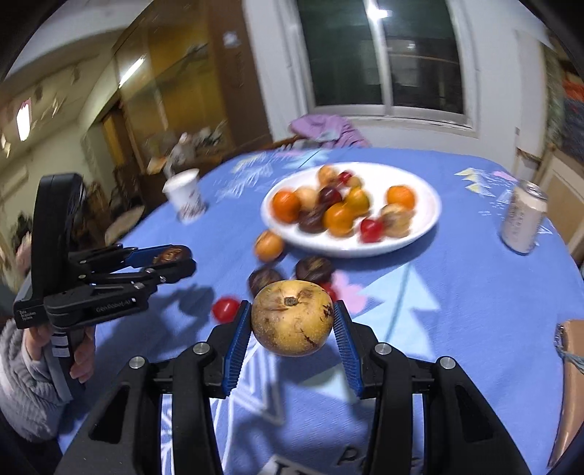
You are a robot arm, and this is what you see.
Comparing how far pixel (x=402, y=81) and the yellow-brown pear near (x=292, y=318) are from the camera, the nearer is the yellow-brown pear near (x=292, y=318).
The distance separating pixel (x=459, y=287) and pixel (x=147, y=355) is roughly 34.9 cm.
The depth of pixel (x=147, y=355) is 19.1 cm.
